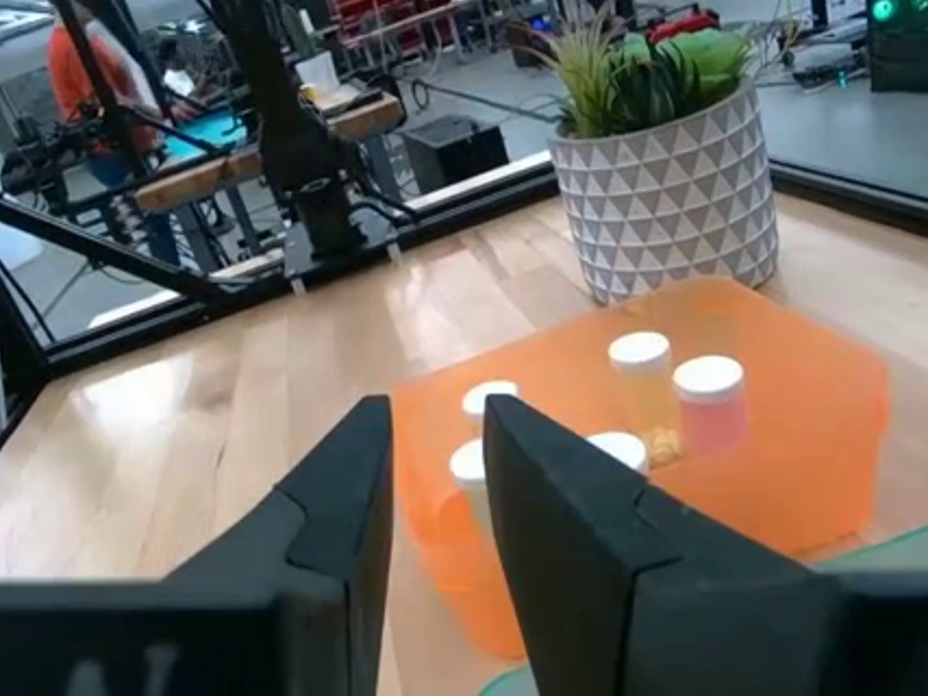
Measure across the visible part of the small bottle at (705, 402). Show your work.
Real size ~ 2.5 cm
Opposite edges: (680, 407), (744, 396)
Size in pixels = sqrt((744 - 680)**2 + (407 - 396)**2) = 65 px
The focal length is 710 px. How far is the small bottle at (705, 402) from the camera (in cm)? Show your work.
Distance = focal length * real size / size in pixels = 710 * 2.5 / 65 = 27.3 cm
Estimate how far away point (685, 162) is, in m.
0.418
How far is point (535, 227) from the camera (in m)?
0.695
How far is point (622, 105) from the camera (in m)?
0.435
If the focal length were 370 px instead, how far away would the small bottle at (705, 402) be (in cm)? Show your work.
Distance = focal length * real size / size in pixels = 370 * 2.5 / 65 = 14.2 cm
